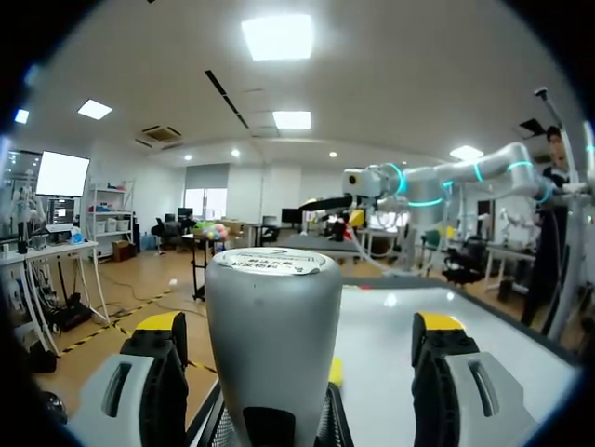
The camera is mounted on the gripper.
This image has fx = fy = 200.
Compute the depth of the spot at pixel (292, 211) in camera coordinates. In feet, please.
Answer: 14.7 feet
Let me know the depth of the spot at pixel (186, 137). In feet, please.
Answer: 10.7 feet
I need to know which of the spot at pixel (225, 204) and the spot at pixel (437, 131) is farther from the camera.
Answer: the spot at pixel (225, 204)
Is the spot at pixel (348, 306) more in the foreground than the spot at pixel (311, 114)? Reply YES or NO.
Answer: YES
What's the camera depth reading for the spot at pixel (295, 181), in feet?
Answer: 15.3 feet
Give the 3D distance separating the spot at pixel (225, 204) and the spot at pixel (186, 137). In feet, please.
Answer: 6.5 feet
